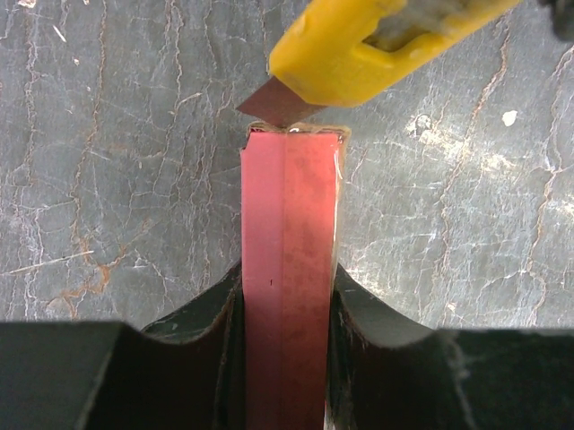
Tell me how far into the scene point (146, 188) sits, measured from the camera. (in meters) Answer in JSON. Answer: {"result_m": 0.172}
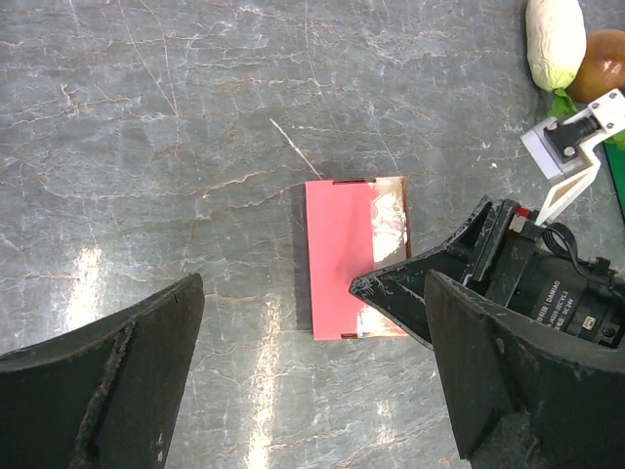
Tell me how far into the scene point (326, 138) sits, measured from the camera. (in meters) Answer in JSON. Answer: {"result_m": 0.344}
